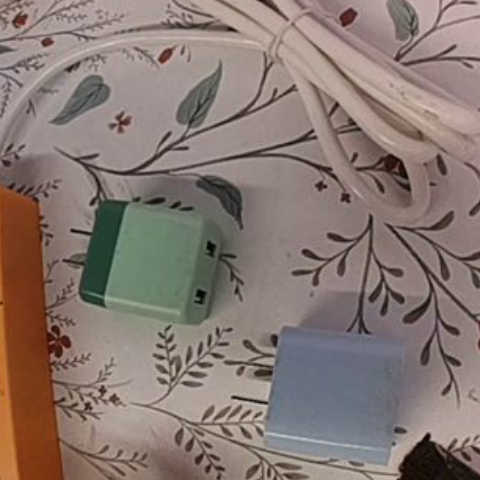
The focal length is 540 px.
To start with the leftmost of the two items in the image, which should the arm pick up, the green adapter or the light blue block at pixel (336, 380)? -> the green adapter
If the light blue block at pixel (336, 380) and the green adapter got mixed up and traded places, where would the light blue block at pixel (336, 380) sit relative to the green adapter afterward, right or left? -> left
